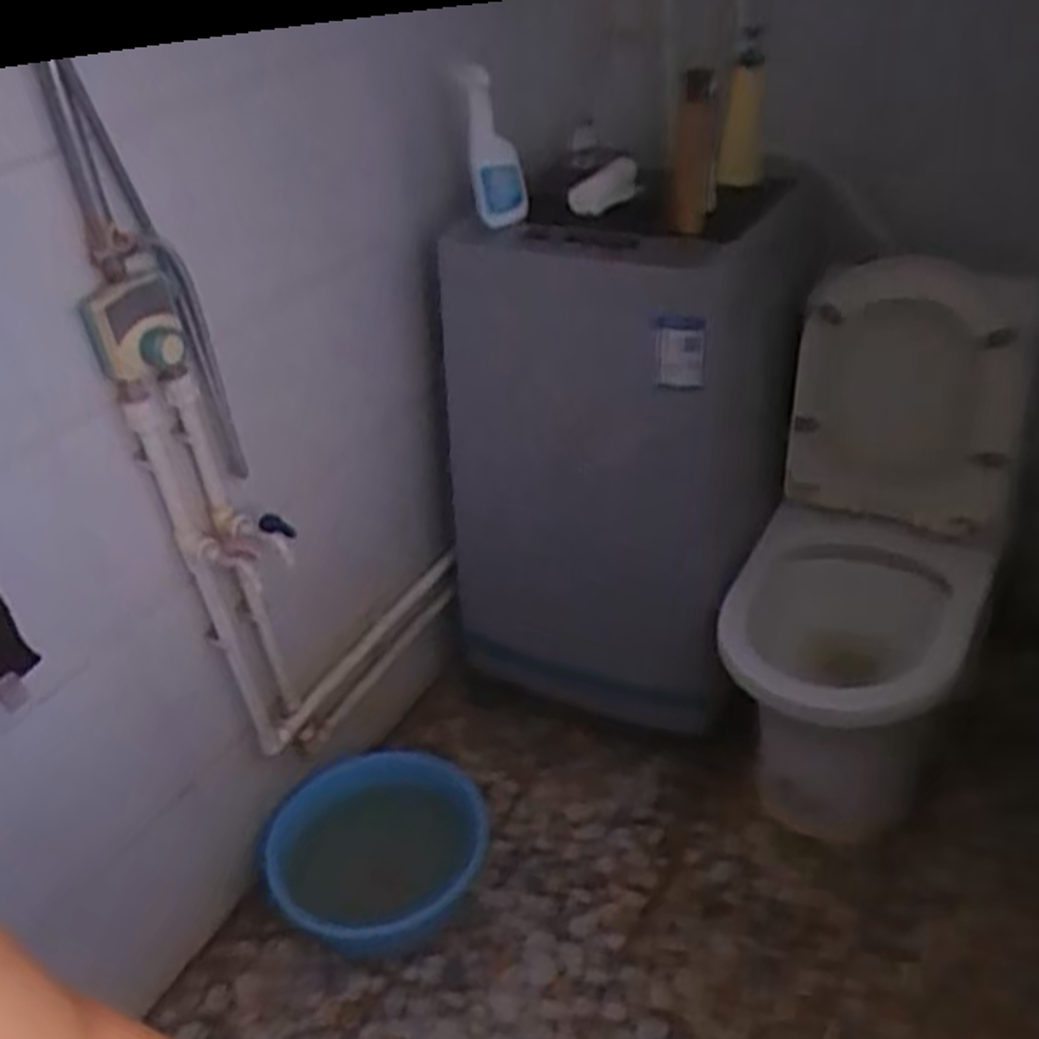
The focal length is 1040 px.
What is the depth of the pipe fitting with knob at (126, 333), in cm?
123.1
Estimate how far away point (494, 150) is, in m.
1.394
